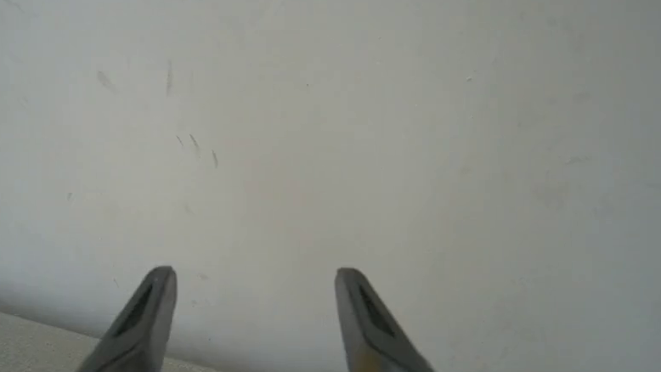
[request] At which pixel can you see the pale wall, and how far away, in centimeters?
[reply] <259, 90>, 31.5 cm
